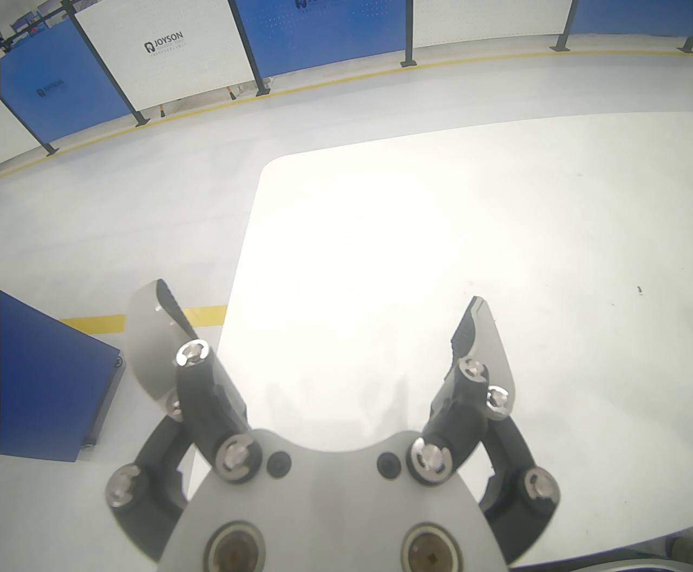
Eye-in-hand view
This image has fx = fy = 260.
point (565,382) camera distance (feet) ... 0.7
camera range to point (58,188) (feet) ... 8.0
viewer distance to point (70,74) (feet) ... 7.9
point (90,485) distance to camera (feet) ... 3.0
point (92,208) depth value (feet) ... 6.6
